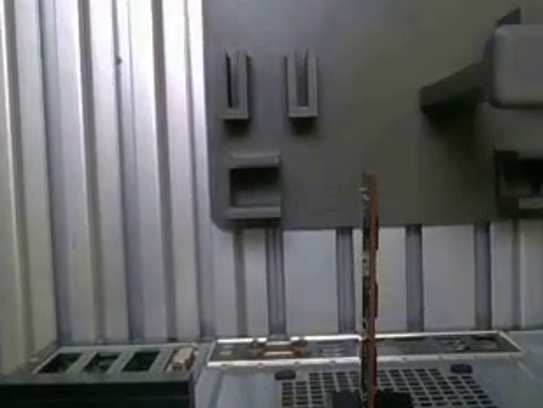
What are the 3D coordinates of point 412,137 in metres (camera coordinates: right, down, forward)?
(0.078, -0.036, 0.377)

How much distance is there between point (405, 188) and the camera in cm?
37.9

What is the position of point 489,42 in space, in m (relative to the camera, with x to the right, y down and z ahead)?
(0.080, -0.059, 0.248)

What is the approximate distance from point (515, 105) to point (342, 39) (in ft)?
0.493

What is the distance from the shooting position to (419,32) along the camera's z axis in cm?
37.2

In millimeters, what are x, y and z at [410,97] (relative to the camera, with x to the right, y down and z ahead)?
(76, -58, 375)

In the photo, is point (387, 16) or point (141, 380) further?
point (387, 16)

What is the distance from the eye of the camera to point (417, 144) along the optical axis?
377 mm

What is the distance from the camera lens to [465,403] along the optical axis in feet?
0.906

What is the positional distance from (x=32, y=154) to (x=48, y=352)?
0.350 ft

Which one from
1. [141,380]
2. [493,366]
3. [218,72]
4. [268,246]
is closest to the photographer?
[141,380]

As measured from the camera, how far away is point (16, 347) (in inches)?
15.32

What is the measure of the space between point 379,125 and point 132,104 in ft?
0.443

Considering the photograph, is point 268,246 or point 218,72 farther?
point 268,246

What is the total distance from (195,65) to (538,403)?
0.791 ft

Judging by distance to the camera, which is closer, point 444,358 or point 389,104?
point 444,358

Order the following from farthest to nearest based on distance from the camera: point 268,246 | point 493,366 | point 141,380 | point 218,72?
point 268,246
point 218,72
point 493,366
point 141,380

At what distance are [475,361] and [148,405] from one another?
6.48 inches

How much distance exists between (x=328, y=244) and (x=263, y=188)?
5.2cm

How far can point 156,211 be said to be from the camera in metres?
0.385

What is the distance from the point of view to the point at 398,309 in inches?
15.29

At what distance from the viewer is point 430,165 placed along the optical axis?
378mm

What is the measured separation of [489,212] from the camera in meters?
0.380
